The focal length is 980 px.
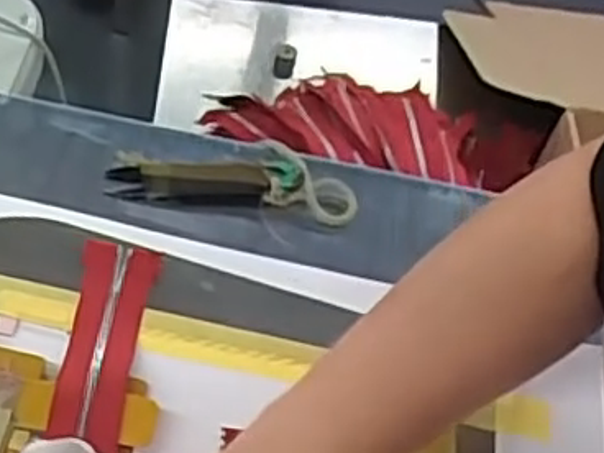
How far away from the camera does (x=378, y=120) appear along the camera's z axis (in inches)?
35.31

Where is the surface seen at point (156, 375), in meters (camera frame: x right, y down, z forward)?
(-0.068, 0.070, 0.453)

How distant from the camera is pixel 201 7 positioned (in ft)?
3.506

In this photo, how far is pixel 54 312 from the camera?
1.527 feet

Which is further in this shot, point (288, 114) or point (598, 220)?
point (288, 114)

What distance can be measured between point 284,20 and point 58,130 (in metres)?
0.583

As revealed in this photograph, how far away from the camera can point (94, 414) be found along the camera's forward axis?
429mm

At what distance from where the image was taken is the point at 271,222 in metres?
0.532

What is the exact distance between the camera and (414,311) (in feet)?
1.390

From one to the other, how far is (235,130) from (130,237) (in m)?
0.385

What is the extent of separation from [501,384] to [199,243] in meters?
0.168

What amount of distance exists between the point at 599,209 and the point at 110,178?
0.809 ft

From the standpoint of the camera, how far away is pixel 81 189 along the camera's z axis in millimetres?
521

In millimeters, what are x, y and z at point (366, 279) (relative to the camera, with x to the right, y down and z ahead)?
(31, 28, 517)

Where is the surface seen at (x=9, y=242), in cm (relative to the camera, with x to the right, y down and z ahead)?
(-15.2, 0.8, 49.3)

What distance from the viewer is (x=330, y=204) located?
1.796ft

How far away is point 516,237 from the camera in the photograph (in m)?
0.427

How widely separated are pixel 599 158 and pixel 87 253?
239 millimetres

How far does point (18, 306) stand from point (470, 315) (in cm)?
21.0
